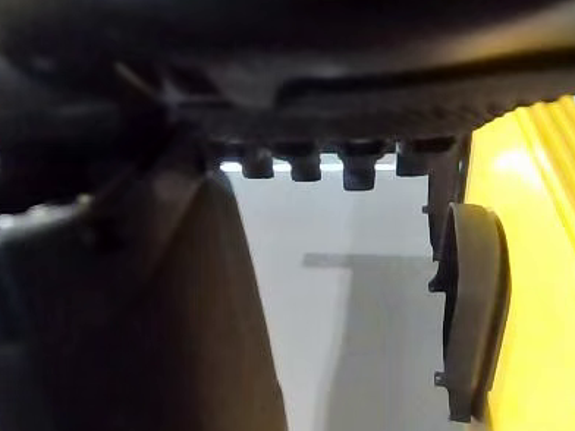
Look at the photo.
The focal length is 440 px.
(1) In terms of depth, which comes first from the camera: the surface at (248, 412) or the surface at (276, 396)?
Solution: surface at (248, 412)
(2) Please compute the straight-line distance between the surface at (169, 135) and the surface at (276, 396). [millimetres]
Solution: 58
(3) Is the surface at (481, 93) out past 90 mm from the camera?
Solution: no
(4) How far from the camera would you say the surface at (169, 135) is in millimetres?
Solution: 58
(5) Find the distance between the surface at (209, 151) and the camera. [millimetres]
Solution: 63
